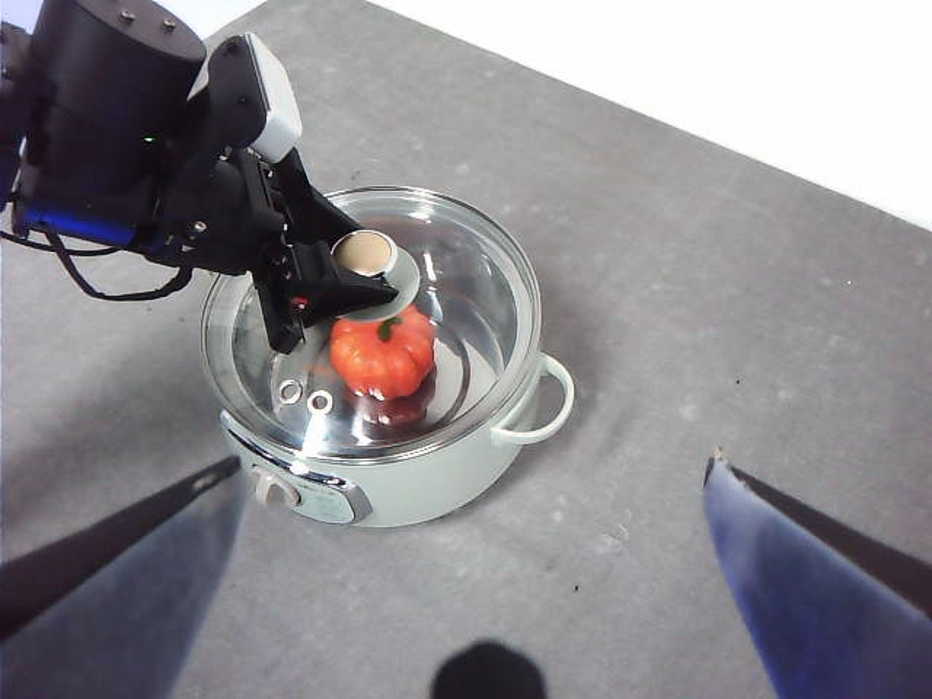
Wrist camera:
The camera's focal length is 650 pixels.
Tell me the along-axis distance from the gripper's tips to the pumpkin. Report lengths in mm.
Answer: about 338 mm
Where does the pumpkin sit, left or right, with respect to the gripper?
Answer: left
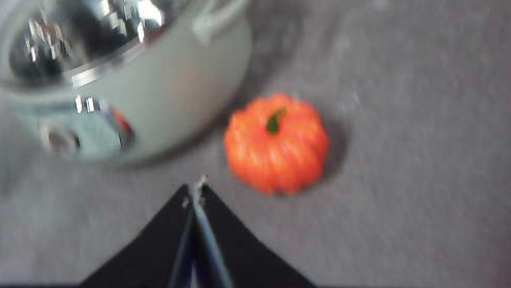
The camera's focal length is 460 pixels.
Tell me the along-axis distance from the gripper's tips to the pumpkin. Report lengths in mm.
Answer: about 204 mm
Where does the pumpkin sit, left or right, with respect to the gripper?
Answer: right
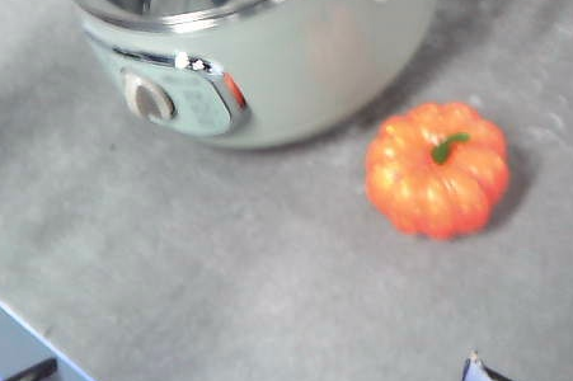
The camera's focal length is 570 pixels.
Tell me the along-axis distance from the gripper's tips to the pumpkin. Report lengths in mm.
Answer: about 209 mm
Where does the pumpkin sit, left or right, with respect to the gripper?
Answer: right
